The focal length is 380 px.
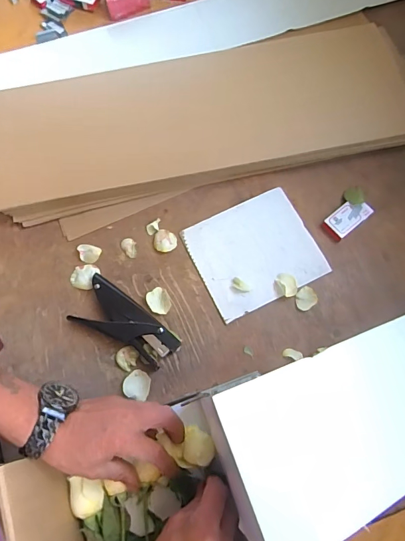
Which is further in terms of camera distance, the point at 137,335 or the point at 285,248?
the point at 285,248

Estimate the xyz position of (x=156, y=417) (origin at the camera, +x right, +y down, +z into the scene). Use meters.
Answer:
(-0.050, 0.158, 0.409)

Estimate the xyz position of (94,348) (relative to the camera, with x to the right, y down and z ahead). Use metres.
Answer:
(-0.148, 0.107, 0.522)

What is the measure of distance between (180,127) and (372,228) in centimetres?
32.9

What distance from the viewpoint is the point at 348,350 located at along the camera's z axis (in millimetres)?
331

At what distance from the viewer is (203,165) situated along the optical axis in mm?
555

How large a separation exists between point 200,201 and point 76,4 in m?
0.458

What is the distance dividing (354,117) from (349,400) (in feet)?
1.477

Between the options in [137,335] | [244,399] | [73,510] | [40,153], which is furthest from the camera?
[40,153]

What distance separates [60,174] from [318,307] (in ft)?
1.362

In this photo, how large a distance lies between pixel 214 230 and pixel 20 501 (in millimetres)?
396

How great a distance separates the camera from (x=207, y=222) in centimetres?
57.7

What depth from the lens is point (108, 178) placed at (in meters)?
0.545

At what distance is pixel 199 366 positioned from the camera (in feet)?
1.685

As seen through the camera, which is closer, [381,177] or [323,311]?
[323,311]

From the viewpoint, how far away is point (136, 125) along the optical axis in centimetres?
57.6

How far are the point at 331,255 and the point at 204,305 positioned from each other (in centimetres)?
20.4

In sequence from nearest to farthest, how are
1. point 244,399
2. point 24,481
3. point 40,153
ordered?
point 244,399 < point 24,481 < point 40,153

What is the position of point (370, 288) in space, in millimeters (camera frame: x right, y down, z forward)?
(242, 26, 545)

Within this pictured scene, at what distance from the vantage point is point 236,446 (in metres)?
0.282

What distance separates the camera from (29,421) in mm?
360

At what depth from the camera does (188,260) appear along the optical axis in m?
0.563

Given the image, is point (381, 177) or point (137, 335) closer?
point (137, 335)
